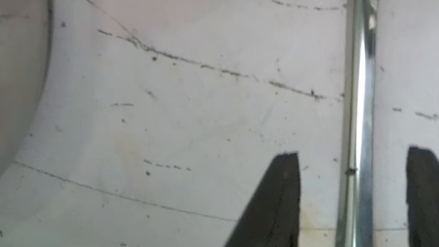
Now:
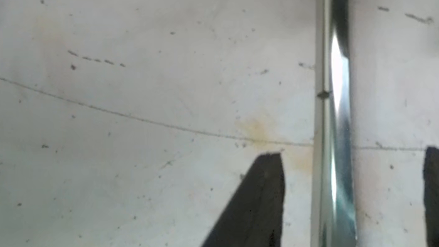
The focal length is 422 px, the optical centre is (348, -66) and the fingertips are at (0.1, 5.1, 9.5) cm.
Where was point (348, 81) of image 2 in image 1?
[369, 160]
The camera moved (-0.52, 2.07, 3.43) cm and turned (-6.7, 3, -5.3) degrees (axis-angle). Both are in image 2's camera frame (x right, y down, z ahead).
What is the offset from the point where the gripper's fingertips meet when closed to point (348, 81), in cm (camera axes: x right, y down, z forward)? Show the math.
In image 1: (369, 160)
Lens distortion: small, but non-square pixels can throw off triangulation
Estimated depth ≈ 12.4 cm
Right of the camera ≈ 0.0 cm
Down from the camera ≈ 4.0 cm
Offset = (right, down, depth) - fingertips = (0.0, 4.0, 12.4) - (0.1, 5.1, 9.5) = (-0.1, -1.1, 2.9) cm
Between the fingers? no
